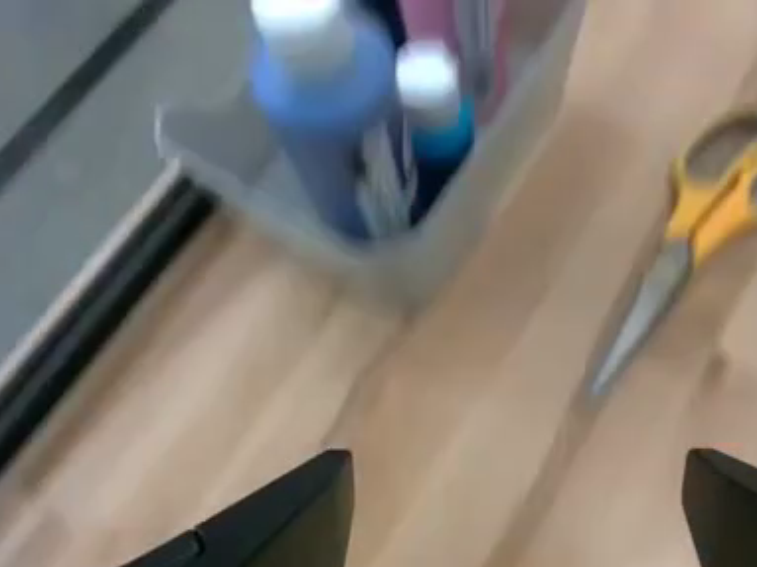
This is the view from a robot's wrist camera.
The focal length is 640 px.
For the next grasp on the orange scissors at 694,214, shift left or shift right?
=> right
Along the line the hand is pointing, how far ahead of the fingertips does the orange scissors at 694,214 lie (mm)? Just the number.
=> 249
